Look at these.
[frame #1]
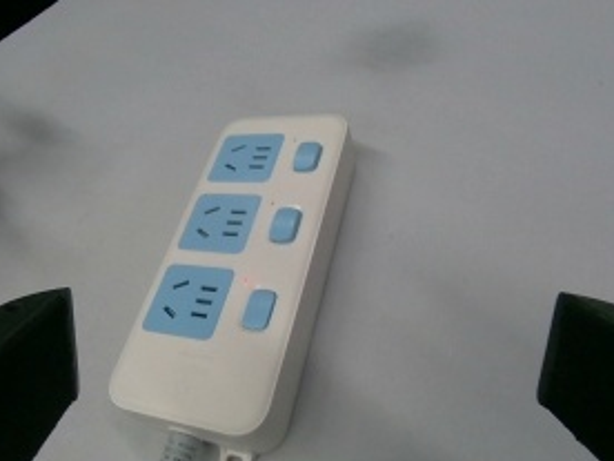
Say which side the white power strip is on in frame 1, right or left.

left

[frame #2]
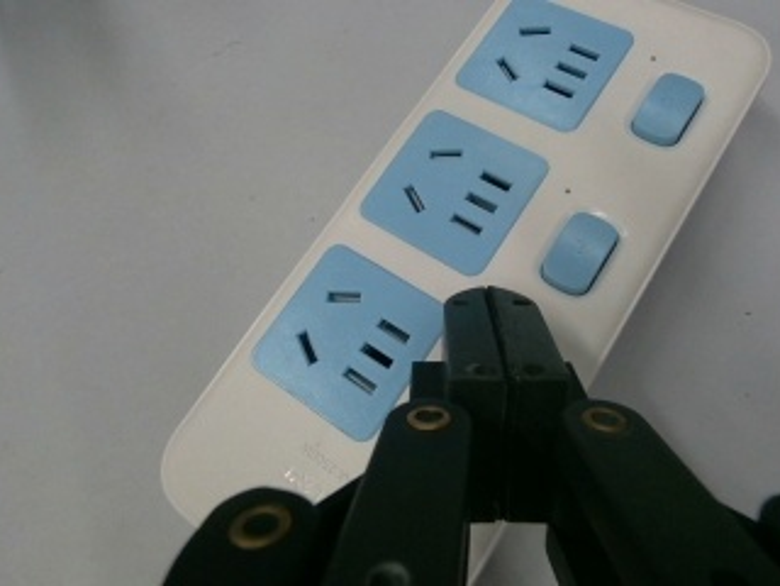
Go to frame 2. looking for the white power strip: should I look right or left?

right

